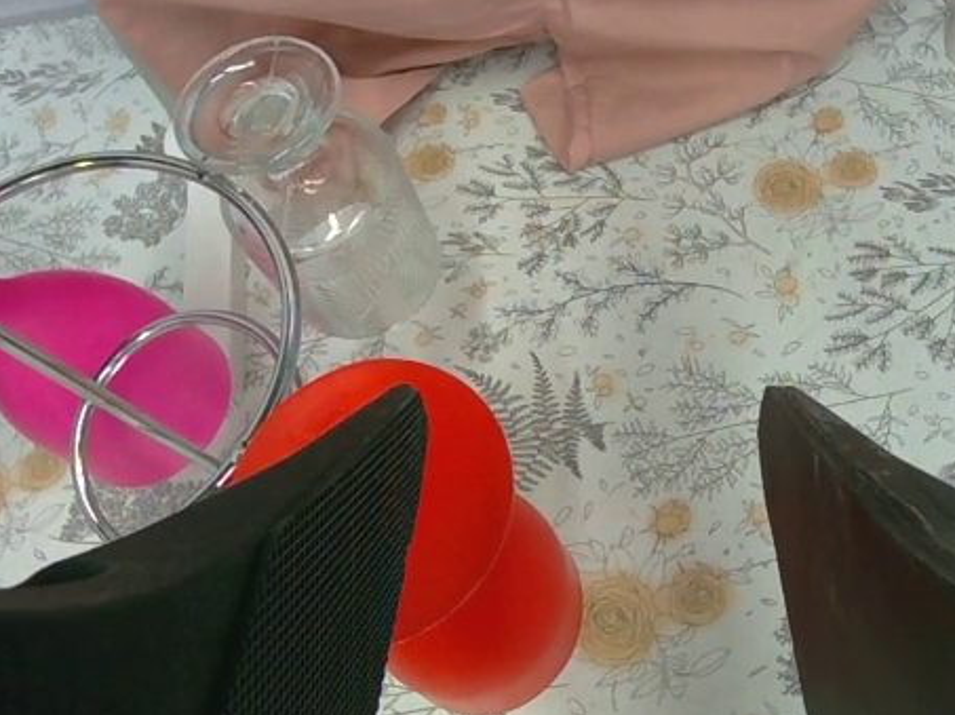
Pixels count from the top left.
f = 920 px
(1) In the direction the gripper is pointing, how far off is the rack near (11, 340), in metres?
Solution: 0.09 metres
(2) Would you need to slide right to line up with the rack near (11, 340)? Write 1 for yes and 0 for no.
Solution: 0
